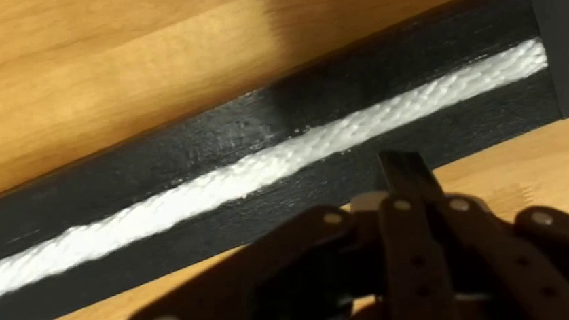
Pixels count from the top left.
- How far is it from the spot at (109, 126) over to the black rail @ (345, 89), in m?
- 0.140 metres
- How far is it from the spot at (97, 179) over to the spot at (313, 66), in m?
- 0.110 metres
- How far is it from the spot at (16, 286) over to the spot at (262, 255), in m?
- 0.197 metres
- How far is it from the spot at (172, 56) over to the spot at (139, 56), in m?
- 0.017 metres
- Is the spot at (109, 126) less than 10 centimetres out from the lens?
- no
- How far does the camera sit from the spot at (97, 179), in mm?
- 232 millimetres
